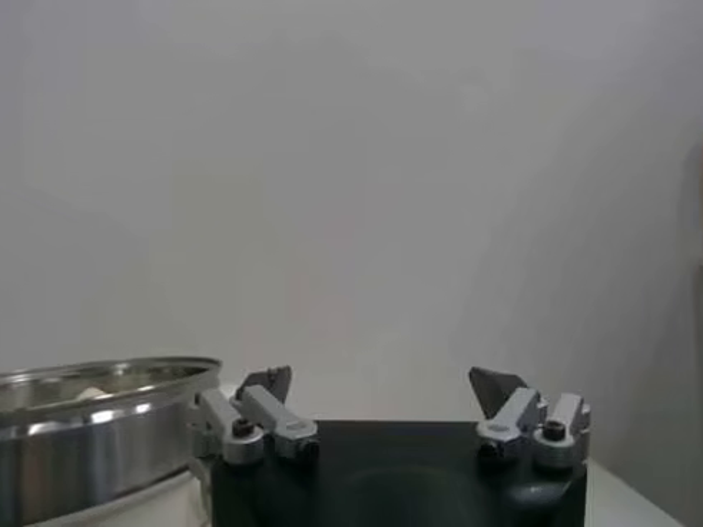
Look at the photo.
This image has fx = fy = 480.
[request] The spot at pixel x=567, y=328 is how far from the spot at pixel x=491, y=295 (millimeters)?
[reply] 131 mm.
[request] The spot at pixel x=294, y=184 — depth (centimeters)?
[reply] 74.8 cm.
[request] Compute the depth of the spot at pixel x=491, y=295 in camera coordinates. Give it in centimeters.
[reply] 74.1 cm.
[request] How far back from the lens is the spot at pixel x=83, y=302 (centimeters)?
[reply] 72.1 cm.
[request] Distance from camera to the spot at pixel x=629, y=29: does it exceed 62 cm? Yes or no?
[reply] Yes.
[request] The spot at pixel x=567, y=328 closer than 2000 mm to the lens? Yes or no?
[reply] Yes.
